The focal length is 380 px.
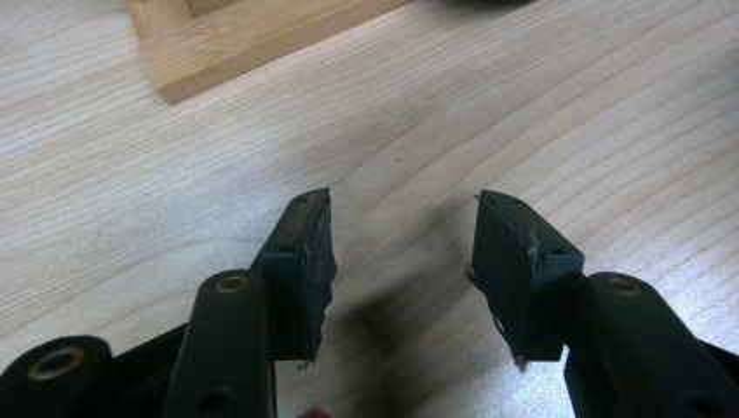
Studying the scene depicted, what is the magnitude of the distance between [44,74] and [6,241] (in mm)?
63

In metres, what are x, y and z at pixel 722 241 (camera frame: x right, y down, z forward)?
(0.104, 0.009, 0.111)

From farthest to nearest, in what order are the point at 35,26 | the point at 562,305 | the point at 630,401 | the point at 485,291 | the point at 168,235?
the point at 35,26
the point at 168,235
the point at 485,291
the point at 562,305
the point at 630,401

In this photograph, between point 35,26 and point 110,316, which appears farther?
point 35,26

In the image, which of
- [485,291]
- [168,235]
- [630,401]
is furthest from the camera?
[168,235]

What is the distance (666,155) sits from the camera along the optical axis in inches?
4.70

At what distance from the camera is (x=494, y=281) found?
0.282 ft

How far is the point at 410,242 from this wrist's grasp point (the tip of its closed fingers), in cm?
0.5

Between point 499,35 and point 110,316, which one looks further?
point 499,35

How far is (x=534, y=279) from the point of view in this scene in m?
0.069

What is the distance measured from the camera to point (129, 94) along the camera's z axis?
135 millimetres

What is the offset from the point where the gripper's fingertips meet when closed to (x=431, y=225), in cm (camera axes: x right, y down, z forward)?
(0.9, -0.2, 0.4)

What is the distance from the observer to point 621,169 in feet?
0.390

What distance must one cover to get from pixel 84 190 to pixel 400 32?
12.2 cm

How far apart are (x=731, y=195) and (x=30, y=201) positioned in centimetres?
22.4

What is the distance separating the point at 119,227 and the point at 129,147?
28 millimetres

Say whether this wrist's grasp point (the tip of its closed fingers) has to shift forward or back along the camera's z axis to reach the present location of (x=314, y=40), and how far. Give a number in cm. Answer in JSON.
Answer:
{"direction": "forward", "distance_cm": 2.2}

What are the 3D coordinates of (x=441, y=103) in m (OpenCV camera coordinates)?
(0.024, -0.036, 0.128)

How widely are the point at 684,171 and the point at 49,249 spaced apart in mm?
203

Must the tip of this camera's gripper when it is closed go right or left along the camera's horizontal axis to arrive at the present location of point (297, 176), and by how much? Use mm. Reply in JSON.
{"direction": "left", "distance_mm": 33}

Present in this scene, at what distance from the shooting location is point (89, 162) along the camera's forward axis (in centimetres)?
12.8

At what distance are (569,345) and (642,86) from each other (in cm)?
10.3

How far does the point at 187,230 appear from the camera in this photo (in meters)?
0.120

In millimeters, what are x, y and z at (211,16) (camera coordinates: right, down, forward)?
(-54, -66, 129)

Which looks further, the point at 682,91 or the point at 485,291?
the point at 682,91

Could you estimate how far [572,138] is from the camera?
0.402 ft

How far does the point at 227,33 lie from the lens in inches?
5.00
